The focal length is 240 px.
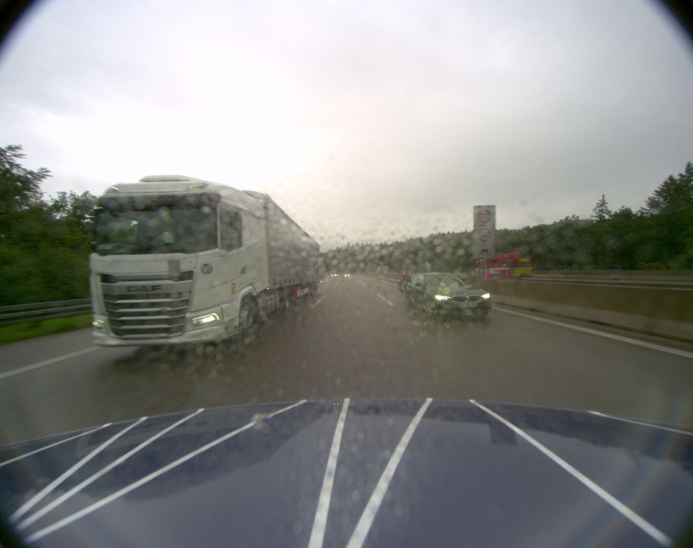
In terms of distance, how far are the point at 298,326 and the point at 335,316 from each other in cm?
194

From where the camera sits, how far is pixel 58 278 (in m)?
12.0

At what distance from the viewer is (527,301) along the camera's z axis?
9015mm

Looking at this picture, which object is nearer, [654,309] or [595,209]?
[654,309]

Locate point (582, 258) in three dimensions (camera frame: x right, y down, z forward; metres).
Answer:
(47.41, -3.73, 49.07)

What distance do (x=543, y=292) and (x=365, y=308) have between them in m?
6.66

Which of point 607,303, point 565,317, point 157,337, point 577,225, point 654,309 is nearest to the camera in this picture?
point 157,337

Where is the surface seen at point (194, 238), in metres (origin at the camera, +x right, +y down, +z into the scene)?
(-4.32, -1.07, 6.84)

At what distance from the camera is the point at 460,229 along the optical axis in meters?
13.7

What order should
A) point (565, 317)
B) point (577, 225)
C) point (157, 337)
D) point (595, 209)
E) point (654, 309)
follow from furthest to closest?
point (577, 225) → point (595, 209) → point (565, 317) → point (654, 309) → point (157, 337)

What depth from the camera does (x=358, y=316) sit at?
9486 mm

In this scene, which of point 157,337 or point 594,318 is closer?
point 157,337

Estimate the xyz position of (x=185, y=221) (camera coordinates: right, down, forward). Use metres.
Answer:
(-4.07, -1.39, 6.11)

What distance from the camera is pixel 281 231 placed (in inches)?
359

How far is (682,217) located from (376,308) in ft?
238

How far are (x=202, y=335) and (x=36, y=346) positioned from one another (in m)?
5.97

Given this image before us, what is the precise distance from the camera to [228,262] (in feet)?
16.7

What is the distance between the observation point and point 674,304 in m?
4.94

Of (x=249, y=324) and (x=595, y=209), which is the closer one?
(x=249, y=324)

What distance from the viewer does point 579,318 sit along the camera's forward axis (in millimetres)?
6855

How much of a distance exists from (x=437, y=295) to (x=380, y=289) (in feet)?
42.5

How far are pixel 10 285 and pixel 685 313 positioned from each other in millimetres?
19277

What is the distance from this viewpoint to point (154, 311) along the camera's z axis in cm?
457
